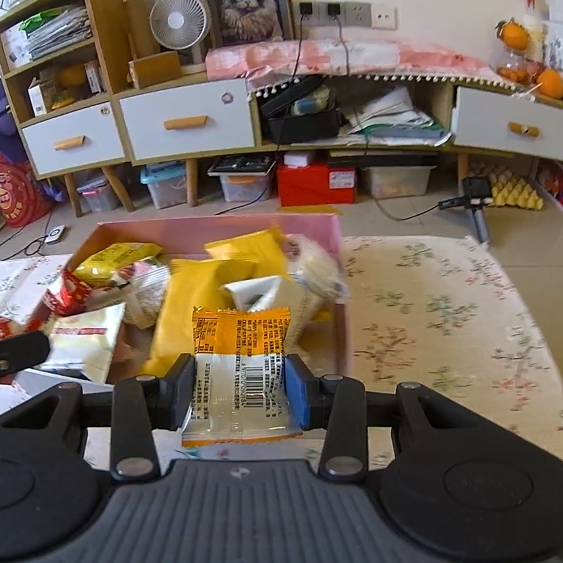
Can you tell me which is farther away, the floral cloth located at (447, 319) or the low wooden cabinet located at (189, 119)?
That would be the low wooden cabinet.
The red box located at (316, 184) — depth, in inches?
Its depth is about 38.8 inches.
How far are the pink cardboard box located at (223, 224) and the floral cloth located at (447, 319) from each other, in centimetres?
Roughly 22.6 centimetres in a straight line.
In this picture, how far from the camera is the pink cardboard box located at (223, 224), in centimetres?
Depth: 34.5 centimetres.
